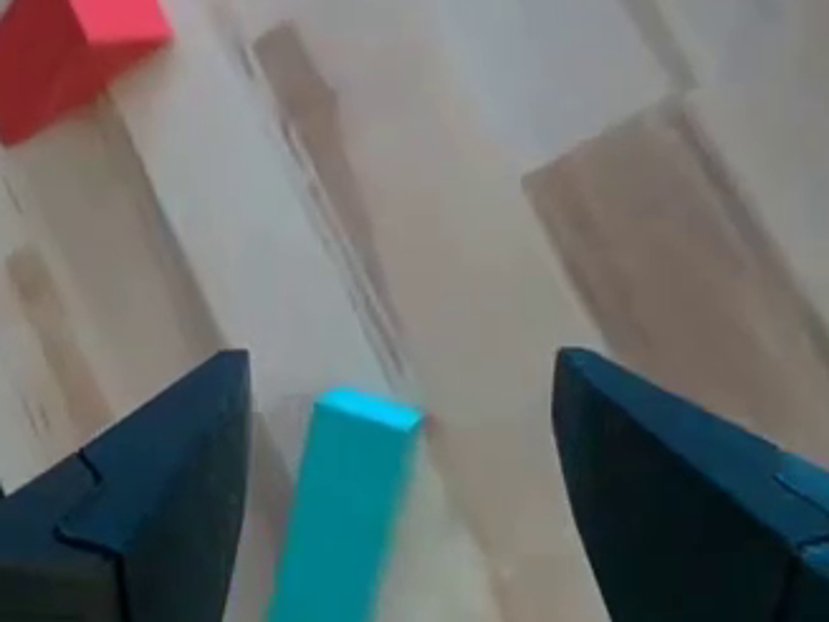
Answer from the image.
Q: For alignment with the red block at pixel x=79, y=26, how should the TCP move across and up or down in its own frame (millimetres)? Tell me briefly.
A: It's 75 millimetres left and 34 millimetres up.
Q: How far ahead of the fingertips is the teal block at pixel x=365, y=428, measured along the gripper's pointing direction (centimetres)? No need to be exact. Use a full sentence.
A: For the fingertips to be even with the teal block at pixel x=365, y=428, the arm must advance 7 centimetres.
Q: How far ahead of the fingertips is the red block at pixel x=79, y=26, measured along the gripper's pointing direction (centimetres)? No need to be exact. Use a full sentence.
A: The along-axis distance from the fingertips to the red block at pixel x=79, y=26 works out to 11 centimetres.
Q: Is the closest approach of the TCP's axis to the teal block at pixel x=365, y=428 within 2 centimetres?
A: nope
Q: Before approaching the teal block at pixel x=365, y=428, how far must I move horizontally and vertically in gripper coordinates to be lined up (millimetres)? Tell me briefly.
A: You'd move 4 millimetres left and 56 millimetres down.
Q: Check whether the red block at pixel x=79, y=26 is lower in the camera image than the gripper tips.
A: Nope.
